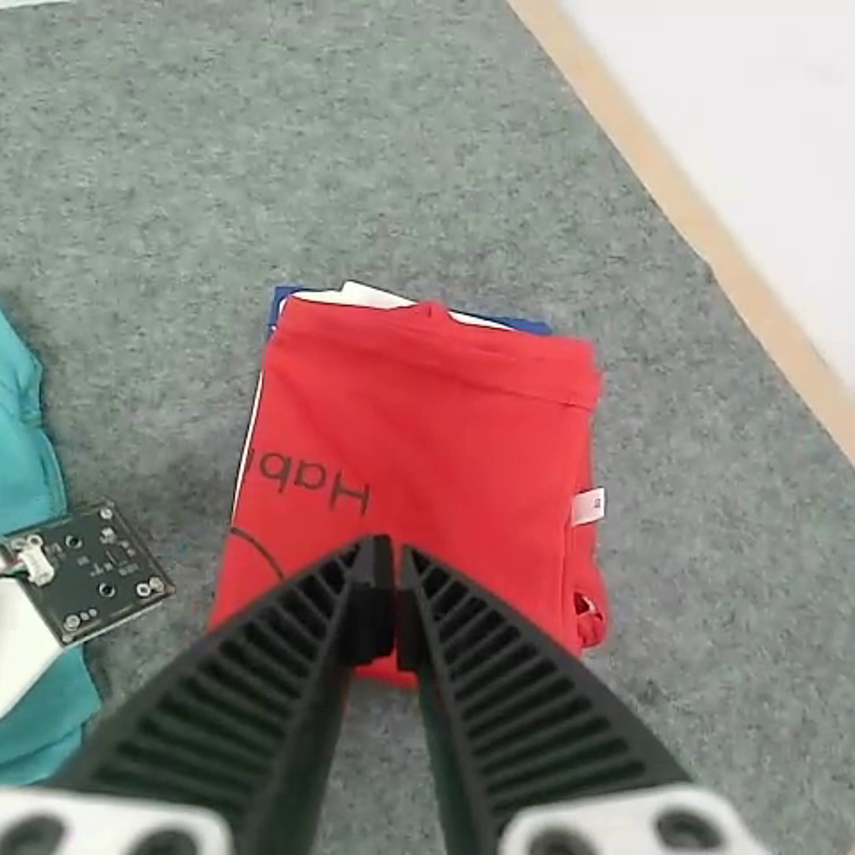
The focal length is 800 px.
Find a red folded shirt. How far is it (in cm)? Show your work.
Location: (407, 464)
Endpoints: (243, 449), (589, 478)
Apparent span = √((589 - 243)² + (478 - 449)²) = 347 px
Physical span ≈ 15.1 cm
Depth = focal length · physical span / apparent span = 800 · 15.1 / 347 = 34.8 cm
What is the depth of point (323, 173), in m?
0.467
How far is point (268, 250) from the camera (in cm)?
43.2
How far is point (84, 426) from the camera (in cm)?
36.2
